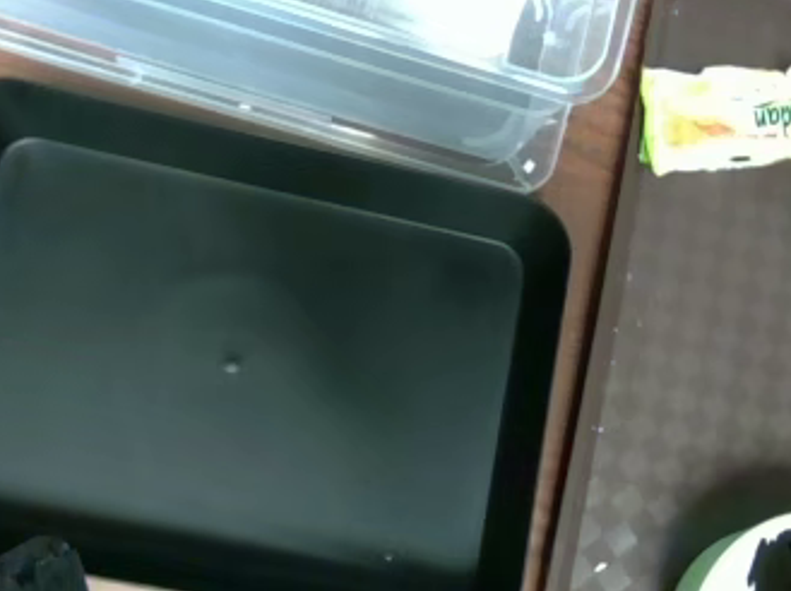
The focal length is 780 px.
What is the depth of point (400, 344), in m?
0.357
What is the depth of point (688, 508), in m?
0.359
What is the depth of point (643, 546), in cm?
35.1
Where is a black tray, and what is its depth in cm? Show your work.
Location: (198, 371)
Edges: (155, 583), (236, 133)
Size in pixels = sqrt((236 - 155)^2 + (583 - 133)^2) = 457 px
Actual size: about 19.5 cm
Distance from the camera = focal length * actual size / size in pixels = 780 * 19.5 / 457 = 33.3 cm
